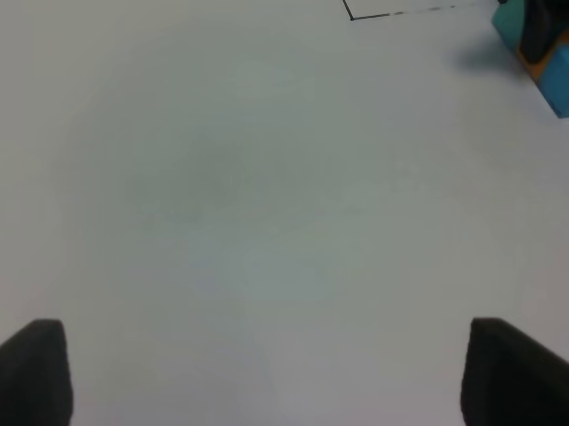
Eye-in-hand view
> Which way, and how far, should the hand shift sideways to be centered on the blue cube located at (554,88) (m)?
right 0.237 meters
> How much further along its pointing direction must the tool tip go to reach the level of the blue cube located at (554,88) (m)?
0.377 meters
